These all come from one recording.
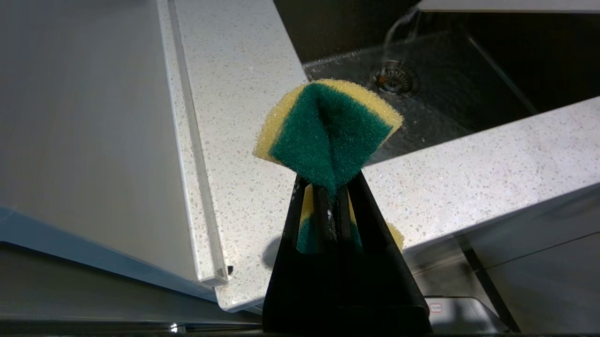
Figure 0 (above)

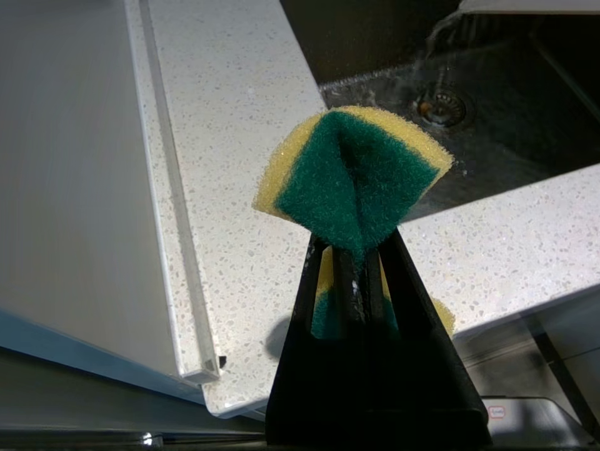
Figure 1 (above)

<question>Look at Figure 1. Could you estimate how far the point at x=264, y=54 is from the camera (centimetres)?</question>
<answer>46.3</answer>
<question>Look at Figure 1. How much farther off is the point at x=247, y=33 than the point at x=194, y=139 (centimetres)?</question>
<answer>7.8</answer>
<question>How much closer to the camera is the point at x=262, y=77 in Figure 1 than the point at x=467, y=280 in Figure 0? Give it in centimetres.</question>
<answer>54.3</answer>
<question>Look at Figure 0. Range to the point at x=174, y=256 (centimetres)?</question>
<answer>22.2</answer>
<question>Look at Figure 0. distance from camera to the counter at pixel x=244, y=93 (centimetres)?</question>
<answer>40.7</answer>
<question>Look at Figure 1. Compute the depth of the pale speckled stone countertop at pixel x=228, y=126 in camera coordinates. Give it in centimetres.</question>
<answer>41.1</answer>
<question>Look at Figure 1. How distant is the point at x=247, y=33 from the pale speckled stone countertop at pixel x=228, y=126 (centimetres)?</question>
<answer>14.5</answer>
